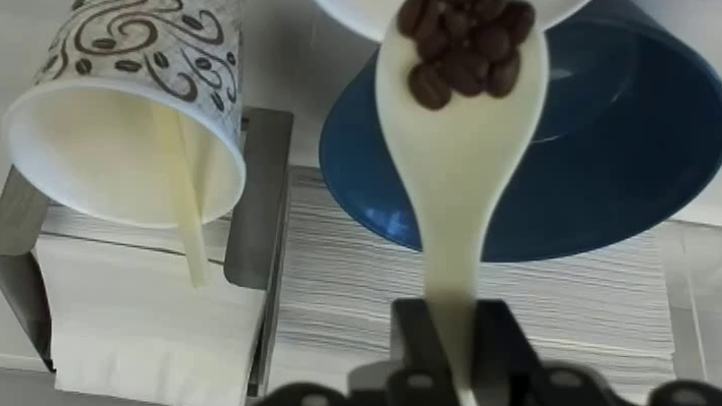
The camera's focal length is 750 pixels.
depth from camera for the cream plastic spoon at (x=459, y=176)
Estimated at 17.2 centimeters.
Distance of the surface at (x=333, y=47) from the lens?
Close to 37.6 centimeters.
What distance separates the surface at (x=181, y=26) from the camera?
26.6 centimeters from the camera.
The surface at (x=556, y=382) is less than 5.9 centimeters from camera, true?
Nope.
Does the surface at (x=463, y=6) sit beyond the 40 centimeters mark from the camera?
Nope.
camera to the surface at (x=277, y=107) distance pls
I'd say 41.3 centimeters.
